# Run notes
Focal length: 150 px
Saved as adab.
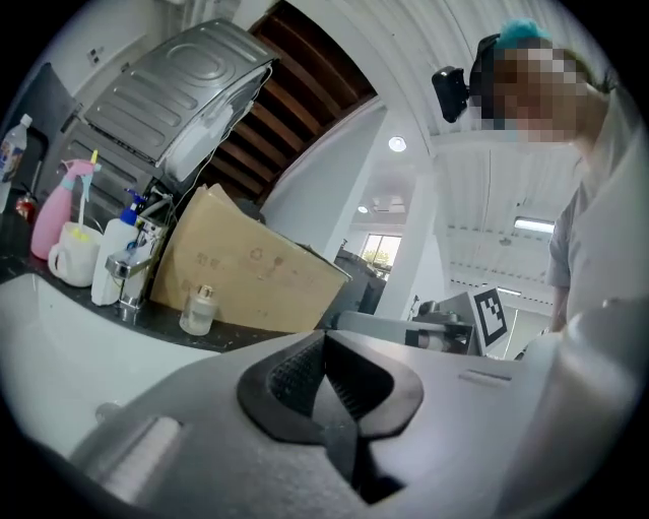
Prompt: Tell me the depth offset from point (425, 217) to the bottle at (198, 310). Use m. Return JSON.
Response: {"result_m": -1.12}

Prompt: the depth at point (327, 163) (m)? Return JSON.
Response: {"result_m": 1.29}

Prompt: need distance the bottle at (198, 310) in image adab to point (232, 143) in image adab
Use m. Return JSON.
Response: {"result_m": 2.04}

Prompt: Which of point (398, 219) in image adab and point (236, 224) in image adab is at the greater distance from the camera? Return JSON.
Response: {"result": "point (398, 219) in image adab"}

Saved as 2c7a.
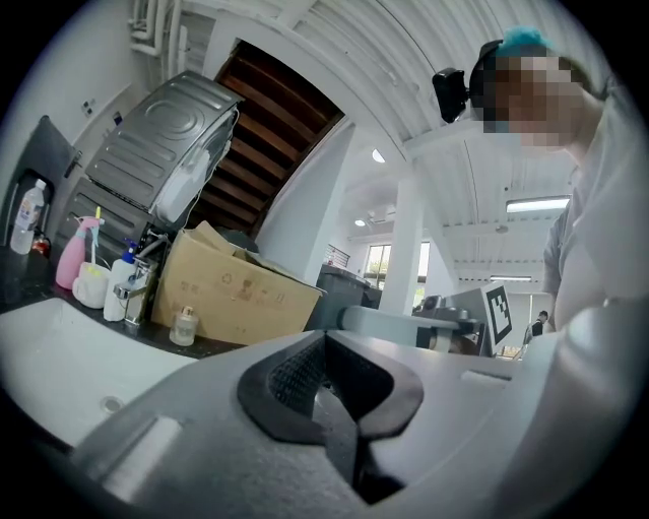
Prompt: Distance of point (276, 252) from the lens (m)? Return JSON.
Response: {"result_m": 1.35}

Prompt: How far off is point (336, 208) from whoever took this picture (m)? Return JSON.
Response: {"result_m": 1.01}

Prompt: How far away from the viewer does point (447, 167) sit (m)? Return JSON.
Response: {"result_m": 1.45}

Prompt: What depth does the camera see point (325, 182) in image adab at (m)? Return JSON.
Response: {"result_m": 1.14}

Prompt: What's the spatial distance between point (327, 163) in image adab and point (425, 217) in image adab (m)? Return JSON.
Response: {"result_m": 1.11}

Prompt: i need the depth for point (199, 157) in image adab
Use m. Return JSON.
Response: {"result_m": 0.56}

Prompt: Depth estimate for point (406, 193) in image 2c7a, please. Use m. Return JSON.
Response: {"result_m": 1.57}

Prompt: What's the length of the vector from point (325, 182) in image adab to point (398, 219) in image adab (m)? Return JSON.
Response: {"result_m": 4.90}

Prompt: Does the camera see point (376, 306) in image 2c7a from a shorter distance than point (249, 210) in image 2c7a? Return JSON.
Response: {"result": true}

